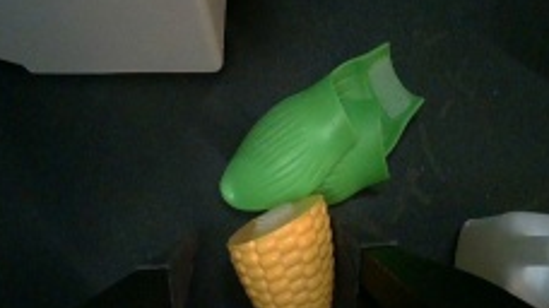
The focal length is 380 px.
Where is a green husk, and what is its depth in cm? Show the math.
Pixel: (297, 143)
Endpoints: (230, 202), (409, 94)
Span in the image = sqrt((409 - 230)^2 + (202 - 94)^2) = 209 px
Actual span ≈ 8.2 cm
Distance from the camera = focal length * actual span / span in the image = 380 * 8.2 / 209 = 14.9 cm
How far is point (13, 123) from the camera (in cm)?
17.5
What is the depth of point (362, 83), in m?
0.153
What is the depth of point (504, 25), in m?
0.162
